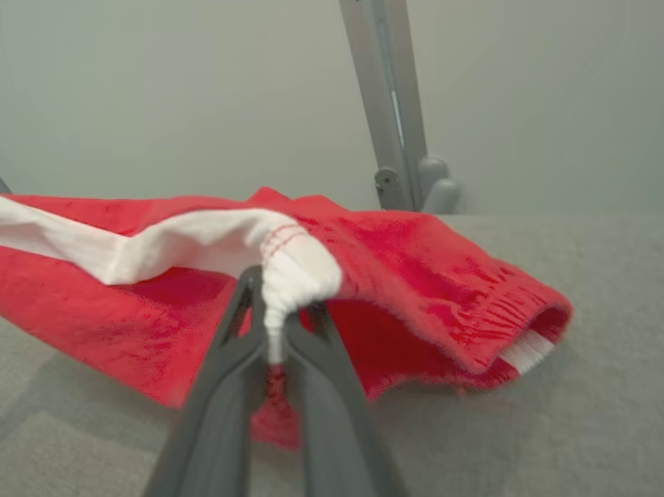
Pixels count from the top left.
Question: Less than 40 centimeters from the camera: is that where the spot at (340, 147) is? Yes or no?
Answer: No

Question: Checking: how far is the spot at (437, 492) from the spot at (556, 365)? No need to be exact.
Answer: ~0.09 meters

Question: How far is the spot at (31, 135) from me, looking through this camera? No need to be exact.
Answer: About 0.85 meters from the camera.

